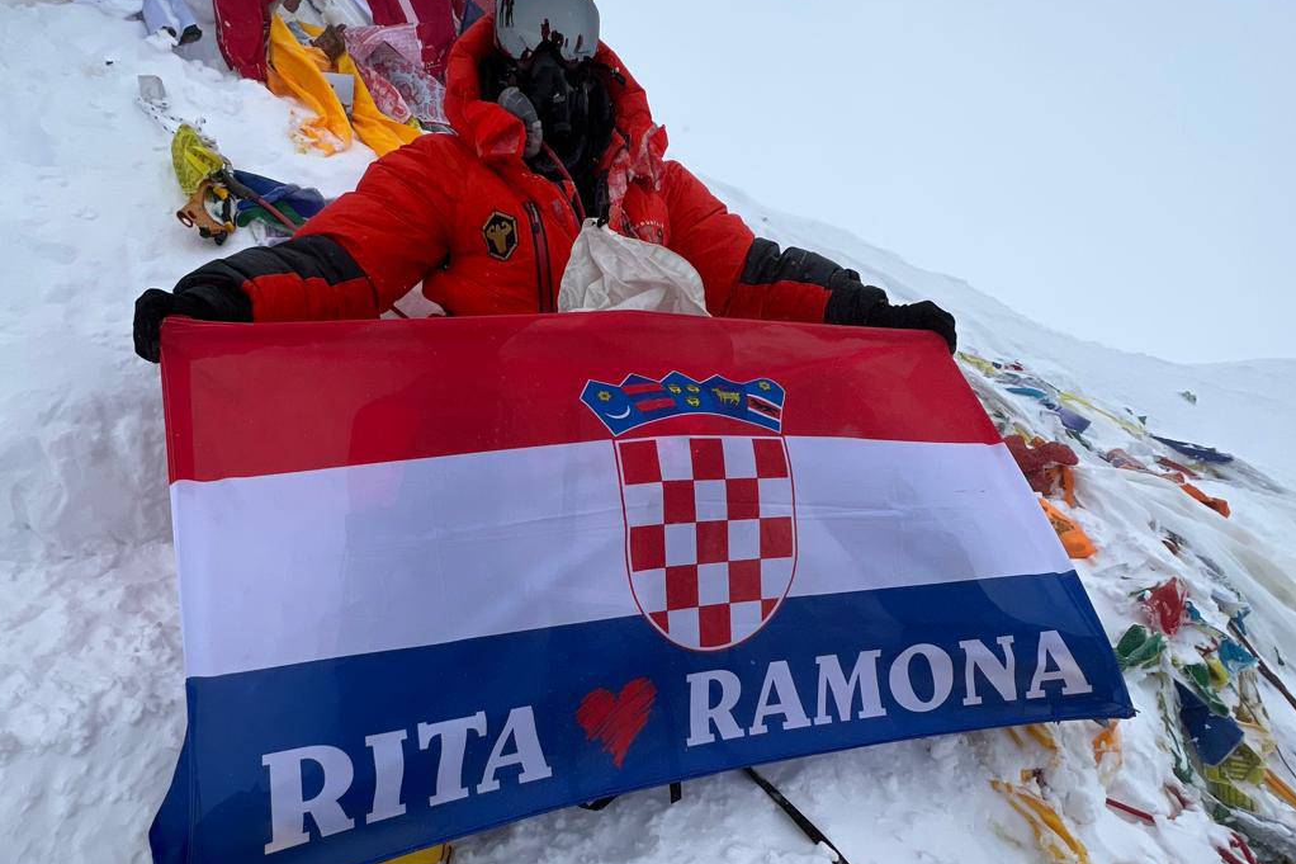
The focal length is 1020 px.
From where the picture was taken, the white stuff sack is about 6 ft away.
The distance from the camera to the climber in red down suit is 6 ft.
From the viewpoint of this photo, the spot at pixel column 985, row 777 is 6 ft away.
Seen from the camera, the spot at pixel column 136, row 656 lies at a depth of 5 ft.
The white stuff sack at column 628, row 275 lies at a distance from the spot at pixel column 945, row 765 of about 3 ft.
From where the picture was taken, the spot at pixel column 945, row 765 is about 6 ft away.
